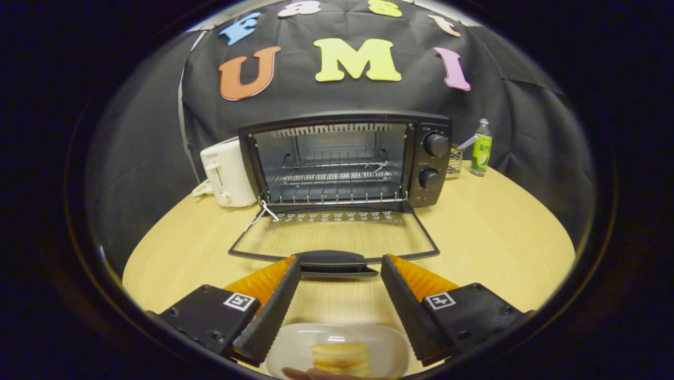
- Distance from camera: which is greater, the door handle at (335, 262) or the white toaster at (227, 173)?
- The white toaster.
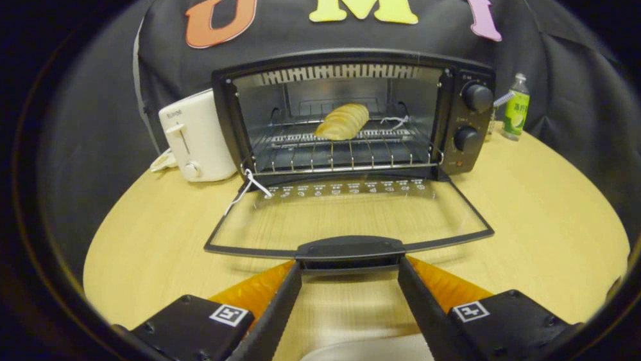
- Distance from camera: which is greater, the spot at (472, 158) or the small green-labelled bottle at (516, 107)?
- The small green-labelled bottle at (516, 107).
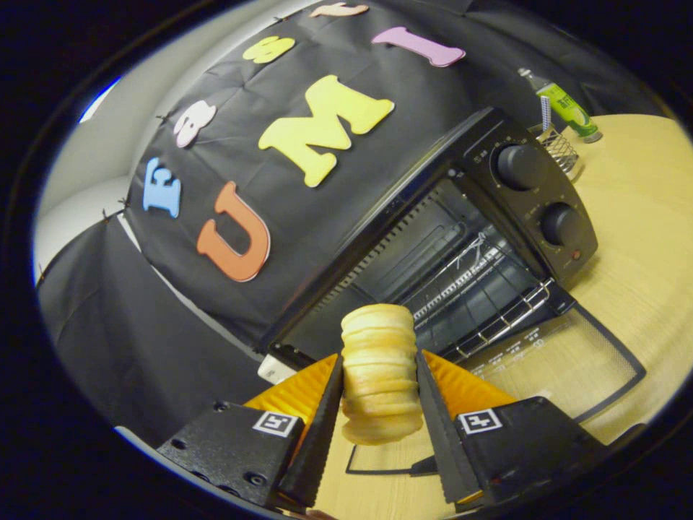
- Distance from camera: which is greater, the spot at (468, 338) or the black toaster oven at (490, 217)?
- The spot at (468, 338).
